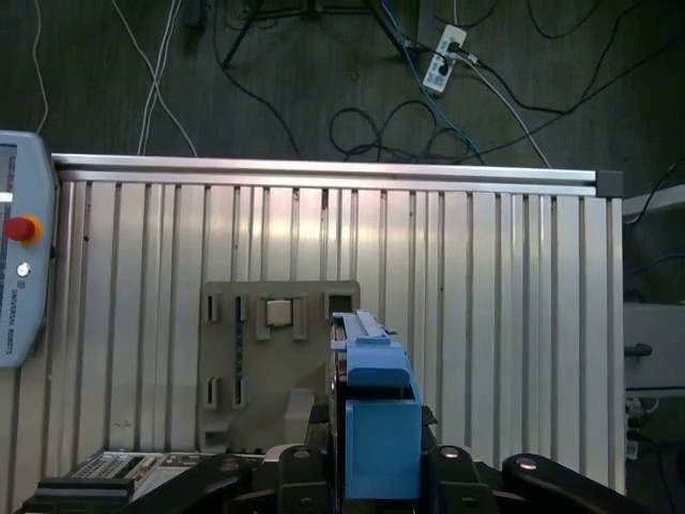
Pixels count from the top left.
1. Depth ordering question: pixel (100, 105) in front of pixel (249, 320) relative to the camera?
no
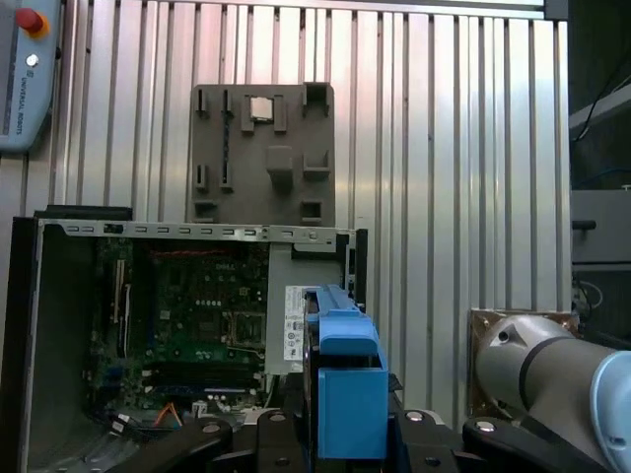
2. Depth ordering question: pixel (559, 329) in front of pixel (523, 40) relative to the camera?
yes
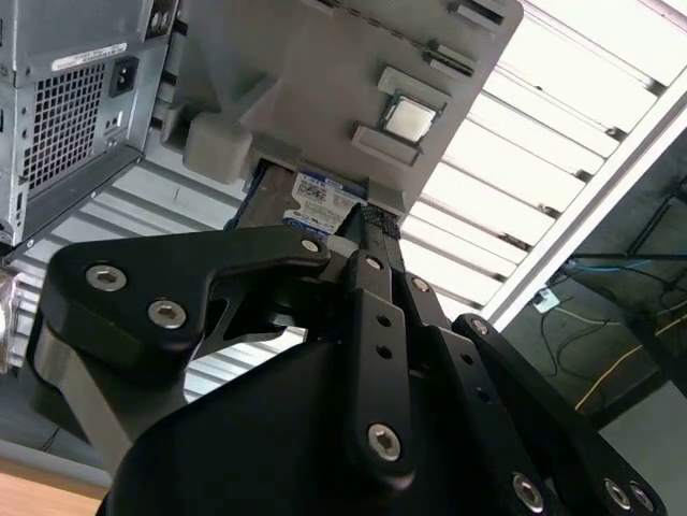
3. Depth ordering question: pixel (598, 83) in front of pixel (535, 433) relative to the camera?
no
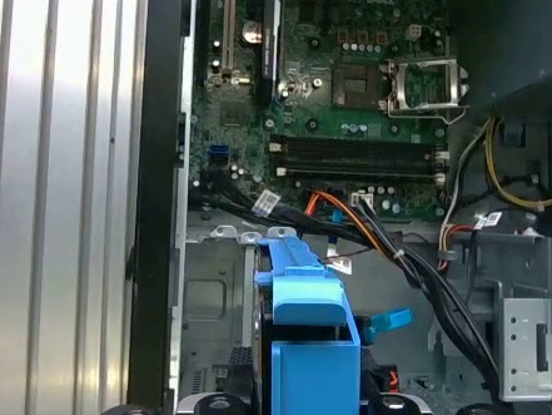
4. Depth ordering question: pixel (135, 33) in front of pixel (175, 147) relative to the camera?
no
